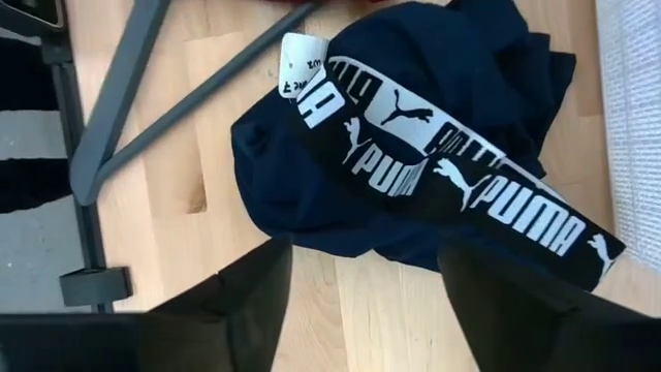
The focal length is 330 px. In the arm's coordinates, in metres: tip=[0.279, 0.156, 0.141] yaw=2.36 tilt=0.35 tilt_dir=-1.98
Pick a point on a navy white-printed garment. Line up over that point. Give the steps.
Navy white-printed garment: pixel (414, 155)
Going straight down, the gripper lands at: (370, 214)
Offset right in the image ~ 0.028 m
Offset up in the image ~ 0.037 m
Image right, in the arm's axes = (cos(yaw), sin(yaw)) = (cos(2.36), sin(2.36)) = (-0.710, 0.704)
Image up, in the arm's axes = (-sin(yaw), cos(yaw)) = (-0.704, -0.710)
Move = offset right * image right + offset up * image up = 0.028 * (-0.710, 0.704) + 0.037 * (-0.704, -0.710) = (-0.046, -0.007) m
Goal = tip + move = (0.279, 0.156) + (-0.046, -0.007) = (0.233, 0.149) m
Length of the move = sqrt((-0.046)**2 + (-0.007)**2) = 0.047 m
Lined up before moving (within 0.02 m)? 0.047 >= 0.02, so no
